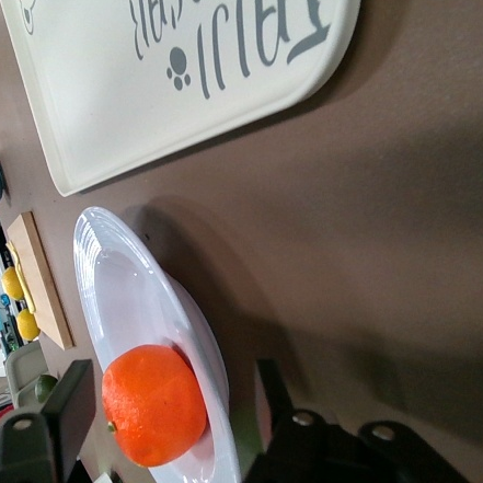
To slip past the plate near (135, 307) without contact, should the gripper travel along the left or right part of the frame?
Right.
If this photo were cut into a left photo and a right photo, which one, left or right, would the plate near (135, 307) mostly be missing from?
Right.
